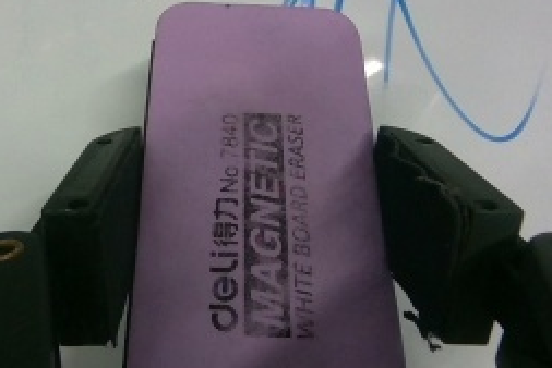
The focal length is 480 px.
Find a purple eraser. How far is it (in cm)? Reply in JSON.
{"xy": [262, 329], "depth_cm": 7.7}
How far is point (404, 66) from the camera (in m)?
0.145
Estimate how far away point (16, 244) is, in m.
0.067
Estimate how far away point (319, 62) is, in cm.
10.0
